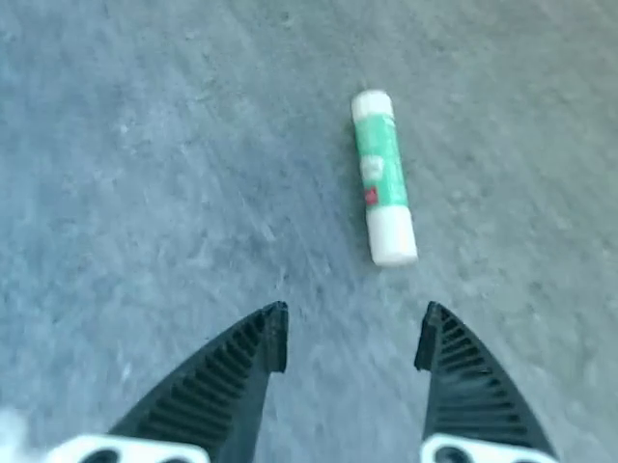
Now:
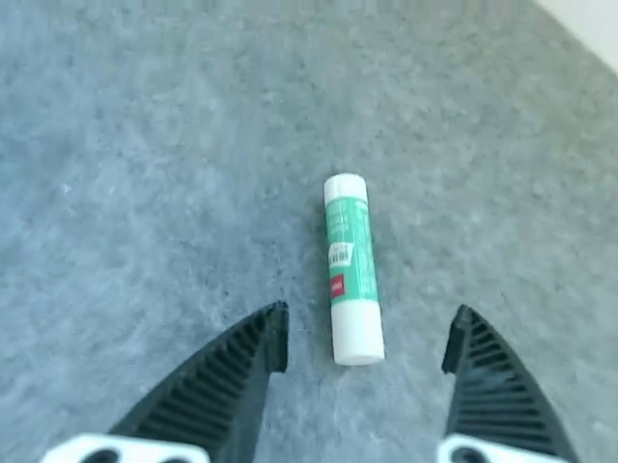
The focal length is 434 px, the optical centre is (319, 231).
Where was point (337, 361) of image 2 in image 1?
[375, 261]
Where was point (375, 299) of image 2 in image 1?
[405, 205]
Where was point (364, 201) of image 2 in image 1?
[391, 117]
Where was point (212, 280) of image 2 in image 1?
[259, 198]
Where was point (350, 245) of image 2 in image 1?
[379, 159]
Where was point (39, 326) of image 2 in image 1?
[122, 247]
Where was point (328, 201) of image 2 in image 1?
[357, 117]
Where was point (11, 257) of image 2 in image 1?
[89, 193]
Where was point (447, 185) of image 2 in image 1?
[472, 92]
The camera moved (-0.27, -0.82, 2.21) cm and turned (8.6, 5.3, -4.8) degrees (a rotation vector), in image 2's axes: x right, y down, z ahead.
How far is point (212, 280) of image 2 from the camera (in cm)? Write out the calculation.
In image 1: (259, 198)
Lens distortion: small
Corrected for the turn = (259, 198) rotated by (-8.6, -5.3, 4.8) degrees = (218, 257)
Shift in y = 257 - 280 = -23 px
Pixels from centre = 257 - 231 = 26 px
Depth = (focal length × move down - pixels from centre × move ahead) / shift = (434 × (-0.82) - 26 × 2.21) / (-23) = (-355.88 - 57.46) / (-23) = -413.34 / (-23) = 18.0 cm
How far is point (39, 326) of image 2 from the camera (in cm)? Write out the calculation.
In image 1: (122, 247)
Lens distortion: small
Corrected for the turn = (122, 247) rotated by (-8.6, -5.3, 4.8) degrees = (64, 296)
Shift in y = 296 - 326 = -30 px
Pixels from centre = 296 - 231 = 65 px
Depth = (focal length × move down - pixels from centre × move ahead) / shift = (434 × (-0.82) - 65 × 2.21) / (-30) = (-355.88 - 143.65) / (-30) = -499.53 / (-30) = 16.7 cm
